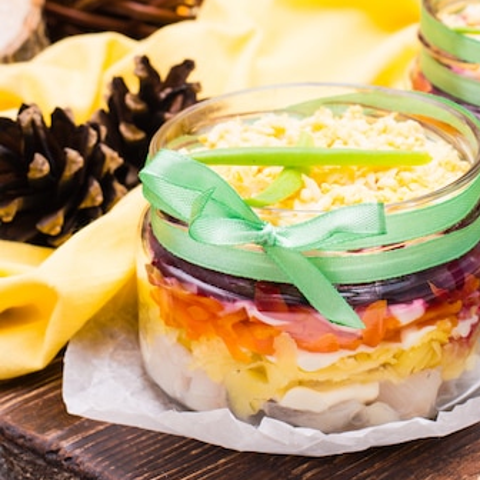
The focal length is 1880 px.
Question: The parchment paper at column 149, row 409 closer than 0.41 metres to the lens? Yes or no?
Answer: no

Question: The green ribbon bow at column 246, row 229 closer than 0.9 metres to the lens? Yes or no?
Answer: yes

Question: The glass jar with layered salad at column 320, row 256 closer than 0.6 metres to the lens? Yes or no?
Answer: yes

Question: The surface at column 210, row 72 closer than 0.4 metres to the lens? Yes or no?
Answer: no

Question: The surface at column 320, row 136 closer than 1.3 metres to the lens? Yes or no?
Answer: yes

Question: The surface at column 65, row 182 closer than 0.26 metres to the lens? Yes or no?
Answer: no

